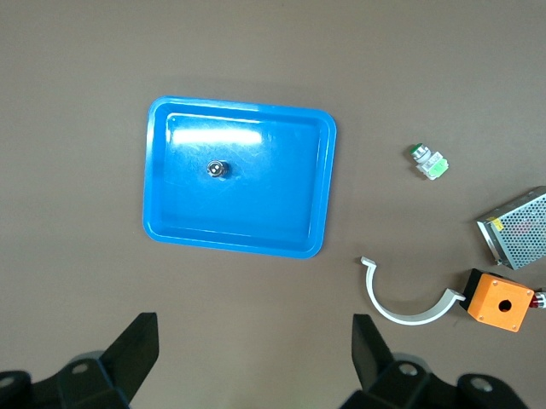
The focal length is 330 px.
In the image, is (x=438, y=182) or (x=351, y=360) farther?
(x=351, y=360)

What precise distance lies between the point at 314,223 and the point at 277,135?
172 mm

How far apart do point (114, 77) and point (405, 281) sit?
2.170 feet

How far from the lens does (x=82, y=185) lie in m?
0.637

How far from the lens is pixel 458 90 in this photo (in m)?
0.569

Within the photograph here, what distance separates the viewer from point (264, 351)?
65.8cm

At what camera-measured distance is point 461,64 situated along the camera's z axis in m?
0.563

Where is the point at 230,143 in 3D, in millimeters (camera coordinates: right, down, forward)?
(-82, -119, 607)

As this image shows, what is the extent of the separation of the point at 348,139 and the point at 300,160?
93 mm

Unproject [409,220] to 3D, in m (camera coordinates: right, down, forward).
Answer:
(0.246, 0.022, 0.605)

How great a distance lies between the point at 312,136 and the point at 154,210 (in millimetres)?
321

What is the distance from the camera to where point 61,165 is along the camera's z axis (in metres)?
0.634

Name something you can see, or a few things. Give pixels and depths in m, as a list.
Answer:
- blue tray (290, 187): 0.610 m

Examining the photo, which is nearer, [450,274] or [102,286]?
[450,274]

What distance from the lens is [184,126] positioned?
607mm

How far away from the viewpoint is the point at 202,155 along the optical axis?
0.613 meters

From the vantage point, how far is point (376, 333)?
131mm

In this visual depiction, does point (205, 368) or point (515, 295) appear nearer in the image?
point (515, 295)
